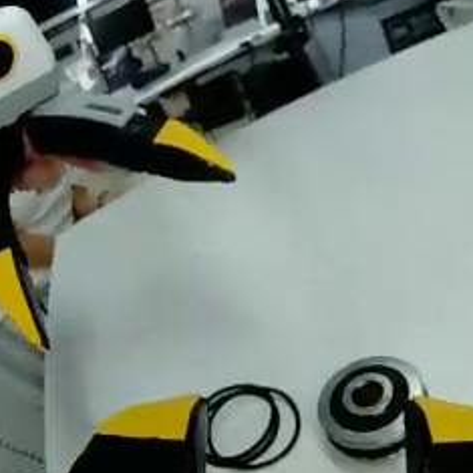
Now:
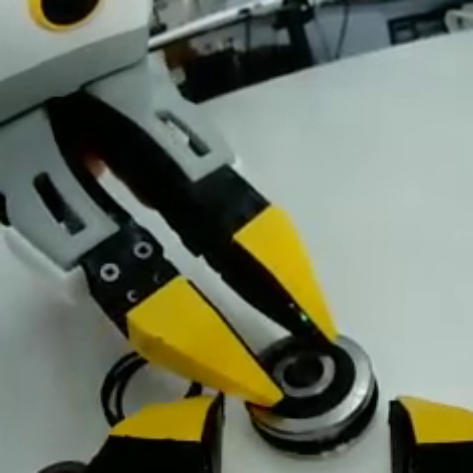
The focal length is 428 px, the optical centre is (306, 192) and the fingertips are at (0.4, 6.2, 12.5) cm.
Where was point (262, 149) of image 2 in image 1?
[280, 178]
